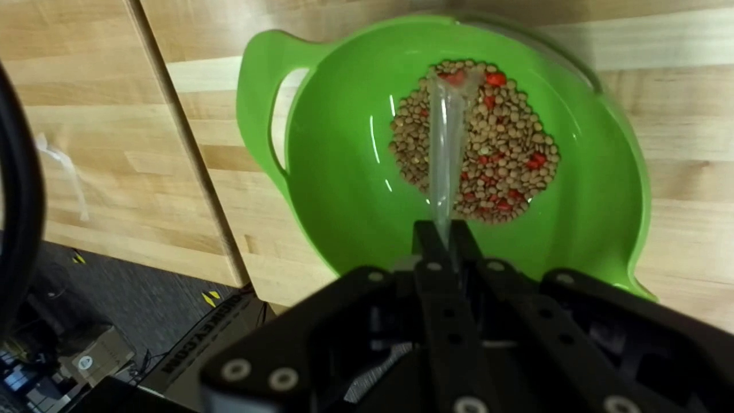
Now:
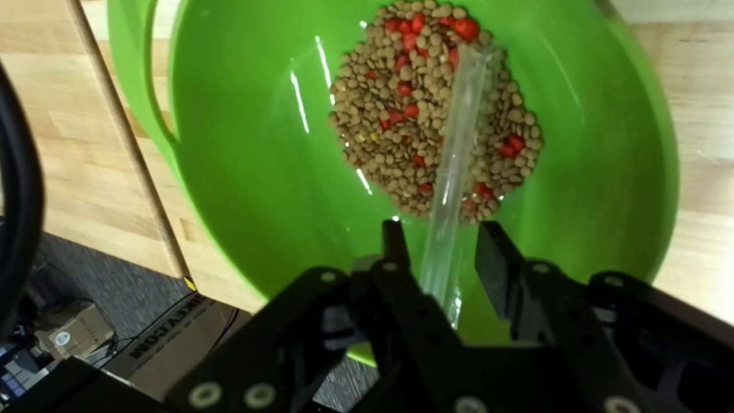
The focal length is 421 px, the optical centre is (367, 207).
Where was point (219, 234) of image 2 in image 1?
[319, 243]
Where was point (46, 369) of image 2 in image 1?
[67, 395]
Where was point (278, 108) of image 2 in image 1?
[353, 143]
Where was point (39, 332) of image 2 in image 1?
[62, 358]
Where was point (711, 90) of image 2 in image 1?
[681, 113]
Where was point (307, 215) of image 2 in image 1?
[377, 224]
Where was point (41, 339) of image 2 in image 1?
[63, 365]
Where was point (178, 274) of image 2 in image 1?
[237, 283]
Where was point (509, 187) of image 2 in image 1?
[536, 191]
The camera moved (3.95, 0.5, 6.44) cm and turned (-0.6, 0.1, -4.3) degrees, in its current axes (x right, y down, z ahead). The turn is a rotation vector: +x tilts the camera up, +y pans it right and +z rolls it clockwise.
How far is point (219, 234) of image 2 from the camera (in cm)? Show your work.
Match in image 1: (319, 243)
Lens distortion: small
With the camera's turn undone = (319, 243) rotated by (0.6, -0.1, 4.3) degrees = (316, 235)
Parallax in x = 316 - 219 = 97 px
Pixels from centre = 316 - 367 = -51 px
Depth = (focal length · move right - pixels from centre · move ahead) / parallax = (421 · 3.95 - (-51) · 6.44) / 97 = (1662.95 - (-328.44)) / 97 = 1991.39 / 97 = 20.5 cm
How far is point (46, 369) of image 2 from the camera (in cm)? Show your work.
Match in image 1: (67, 395)
Lens distortion: small
With the camera's turn undone = (67, 395) rotated by (0.6, -0.1, 4.3) degrees = (54, 367)
Parallax in x = 54 - 46 = 8 px, too small to triangulate
Estimated depth ≈ 360.5 cm
